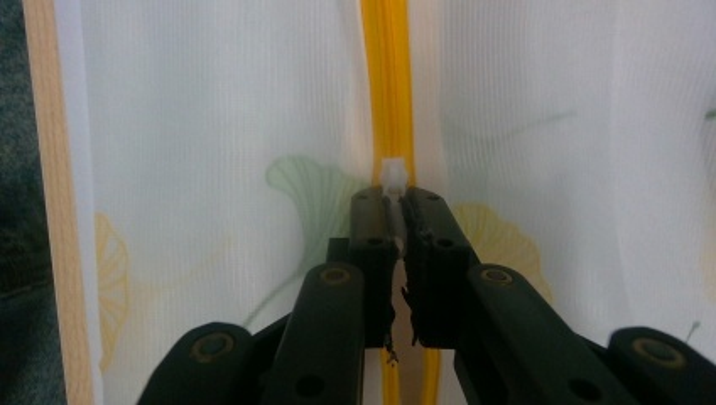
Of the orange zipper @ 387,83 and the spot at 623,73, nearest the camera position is the orange zipper @ 387,83.
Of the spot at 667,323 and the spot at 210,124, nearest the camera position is the spot at 210,124.
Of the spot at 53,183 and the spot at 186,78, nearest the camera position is the spot at 53,183.
